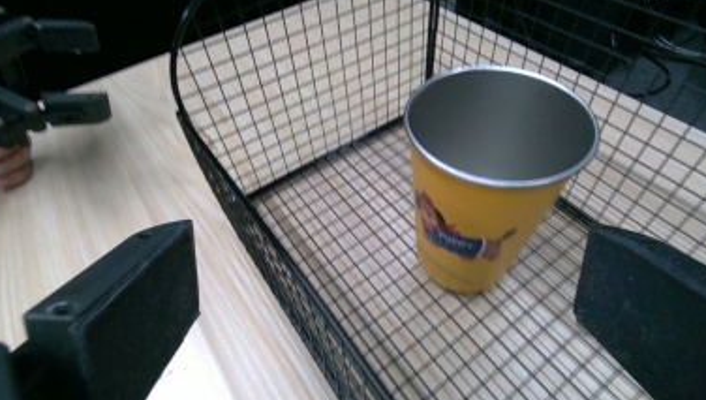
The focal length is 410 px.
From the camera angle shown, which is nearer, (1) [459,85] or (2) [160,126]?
(1) [459,85]

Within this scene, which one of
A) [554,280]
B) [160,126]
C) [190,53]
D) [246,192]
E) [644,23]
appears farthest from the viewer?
[644,23]

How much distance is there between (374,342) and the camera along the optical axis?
0.796 feet

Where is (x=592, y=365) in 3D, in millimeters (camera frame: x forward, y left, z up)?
(226, -133, -92)

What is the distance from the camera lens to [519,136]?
0.755 feet

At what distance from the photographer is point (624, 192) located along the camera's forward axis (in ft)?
1.00

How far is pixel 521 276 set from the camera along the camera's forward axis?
264 mm

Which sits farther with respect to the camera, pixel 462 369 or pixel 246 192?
pixel 246 192

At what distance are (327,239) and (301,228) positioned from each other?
0.075 ft

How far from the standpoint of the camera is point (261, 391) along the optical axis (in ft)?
0.75

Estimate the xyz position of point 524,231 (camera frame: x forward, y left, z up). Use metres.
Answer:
(0.197, -0.082, -0.015)

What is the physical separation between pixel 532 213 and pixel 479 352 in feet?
0.32

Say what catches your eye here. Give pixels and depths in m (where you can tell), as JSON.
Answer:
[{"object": "cup", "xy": [492, 196], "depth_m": 0.167}, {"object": "basket wall", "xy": [230, 177]}]

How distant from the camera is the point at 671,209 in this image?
294 millimetres

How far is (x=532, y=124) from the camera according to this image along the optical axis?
0.22 meters

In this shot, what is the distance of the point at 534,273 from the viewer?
265mm

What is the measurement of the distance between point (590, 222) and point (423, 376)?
6.41 inches

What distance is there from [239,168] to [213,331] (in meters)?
0.14
